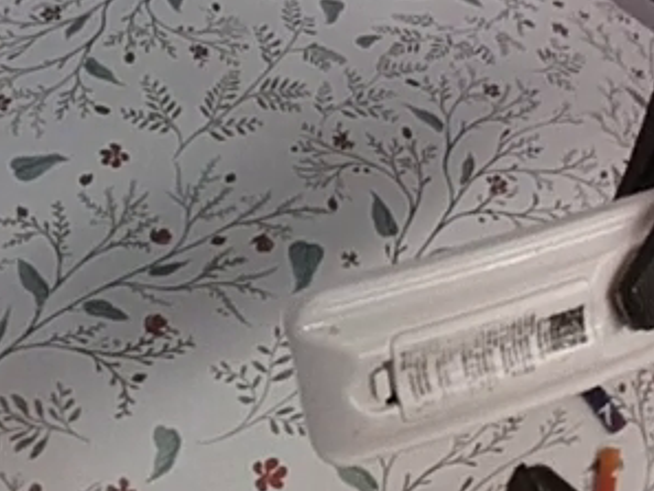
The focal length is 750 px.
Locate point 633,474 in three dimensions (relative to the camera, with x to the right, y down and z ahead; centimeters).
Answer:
(17.2, 13.1, 39.0)

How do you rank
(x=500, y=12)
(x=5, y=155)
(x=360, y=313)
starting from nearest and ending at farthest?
(x=360, y=313) → (x=5, y=155) → (x=500, y=12)

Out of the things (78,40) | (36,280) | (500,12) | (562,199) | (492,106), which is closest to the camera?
(36,280)

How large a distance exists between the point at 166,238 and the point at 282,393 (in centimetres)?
10.4

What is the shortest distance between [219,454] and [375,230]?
0.16 m

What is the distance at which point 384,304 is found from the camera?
18.1cm

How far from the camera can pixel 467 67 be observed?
0.54 m

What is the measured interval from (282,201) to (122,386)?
0.14 m

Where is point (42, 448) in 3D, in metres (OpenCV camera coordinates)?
(-0.126, 0.096, 0.318)

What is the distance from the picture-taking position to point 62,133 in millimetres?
416

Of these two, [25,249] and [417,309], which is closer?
[417,309]

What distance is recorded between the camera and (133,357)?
0.36 m

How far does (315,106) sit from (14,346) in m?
0.24

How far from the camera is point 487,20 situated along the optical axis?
23.02 inches

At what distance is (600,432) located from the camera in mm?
400

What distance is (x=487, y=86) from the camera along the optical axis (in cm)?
53.6

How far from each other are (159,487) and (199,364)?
66 millimetres

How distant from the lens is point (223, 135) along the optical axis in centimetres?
44.8

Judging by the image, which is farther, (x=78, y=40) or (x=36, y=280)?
(x=78, y=40)

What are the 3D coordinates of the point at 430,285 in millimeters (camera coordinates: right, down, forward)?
(25, 10, 183)

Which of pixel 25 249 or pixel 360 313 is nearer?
pixel 360 313

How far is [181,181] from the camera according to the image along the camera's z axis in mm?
420

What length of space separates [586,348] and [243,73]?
344 mm
